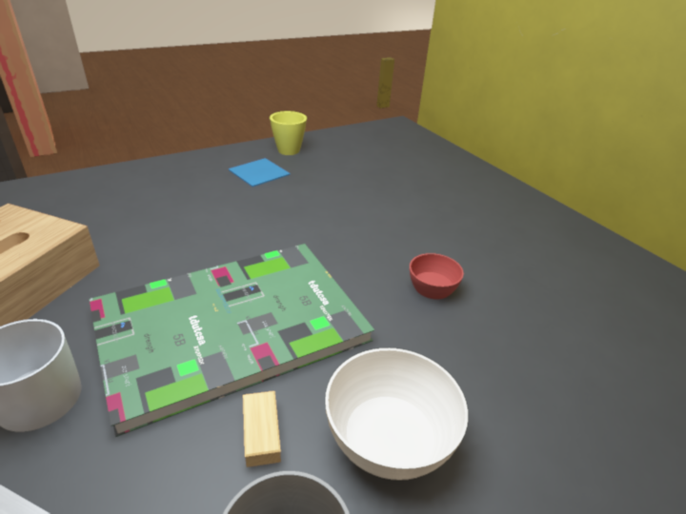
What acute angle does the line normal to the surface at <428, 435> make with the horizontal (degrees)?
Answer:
89°
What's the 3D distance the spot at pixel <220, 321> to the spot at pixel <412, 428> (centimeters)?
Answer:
17.8 cm
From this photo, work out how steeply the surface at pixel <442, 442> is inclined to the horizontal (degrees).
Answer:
57°
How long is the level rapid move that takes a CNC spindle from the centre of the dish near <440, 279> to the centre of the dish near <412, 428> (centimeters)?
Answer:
17.6 cm
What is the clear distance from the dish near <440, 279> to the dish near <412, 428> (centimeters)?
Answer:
10.5 cm
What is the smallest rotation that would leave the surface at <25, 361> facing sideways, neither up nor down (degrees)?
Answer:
3°
